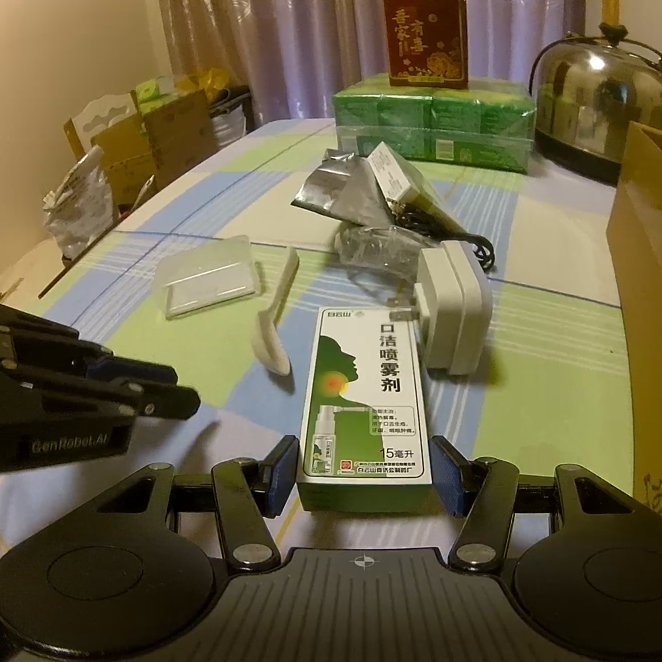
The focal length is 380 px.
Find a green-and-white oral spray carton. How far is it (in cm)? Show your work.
Location: (363, 440)
Endpoints: (304, 409), (423, 409)
Size in pixels = 423 − 304 = 119 px
True size ≈ 4.8 cm
Distance = focal length × true size ÷ size in pixels = 380 × 4.8 ÷ 119 = 15.3 cm
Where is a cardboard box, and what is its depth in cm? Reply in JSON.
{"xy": [425, 30], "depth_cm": 36.0}
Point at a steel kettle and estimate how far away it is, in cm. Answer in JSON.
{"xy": [598, 86], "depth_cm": 34.8}
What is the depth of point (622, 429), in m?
0.18
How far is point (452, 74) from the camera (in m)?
0.40
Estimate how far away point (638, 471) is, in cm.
15.8
